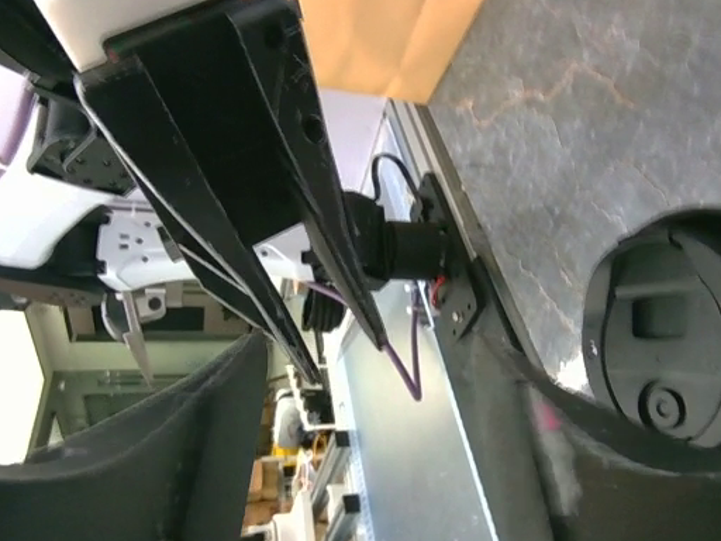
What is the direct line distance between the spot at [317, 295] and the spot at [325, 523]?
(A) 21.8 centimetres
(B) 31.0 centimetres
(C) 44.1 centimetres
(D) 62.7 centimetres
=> C
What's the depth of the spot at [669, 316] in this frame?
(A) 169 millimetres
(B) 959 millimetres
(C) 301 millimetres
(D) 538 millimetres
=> A
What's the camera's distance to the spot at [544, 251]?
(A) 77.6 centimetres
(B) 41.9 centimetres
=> B
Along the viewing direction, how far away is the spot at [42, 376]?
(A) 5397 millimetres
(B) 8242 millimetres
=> A
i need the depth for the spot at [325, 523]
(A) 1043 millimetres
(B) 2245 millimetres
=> A
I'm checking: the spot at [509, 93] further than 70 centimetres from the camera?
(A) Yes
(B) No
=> B
